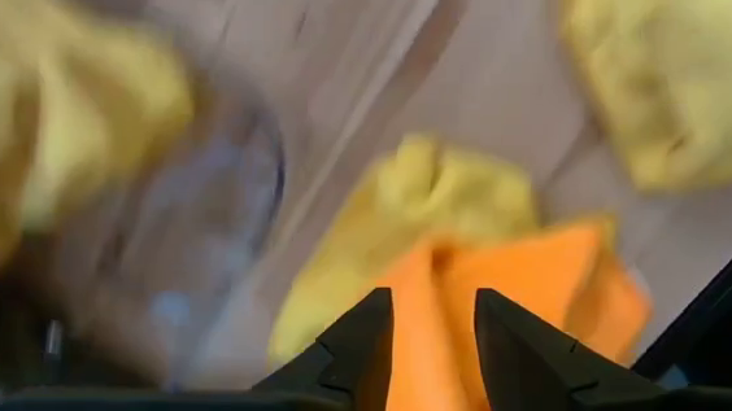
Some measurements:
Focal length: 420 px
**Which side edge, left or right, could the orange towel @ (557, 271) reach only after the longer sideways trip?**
Left

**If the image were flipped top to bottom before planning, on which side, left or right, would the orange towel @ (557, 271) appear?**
Right

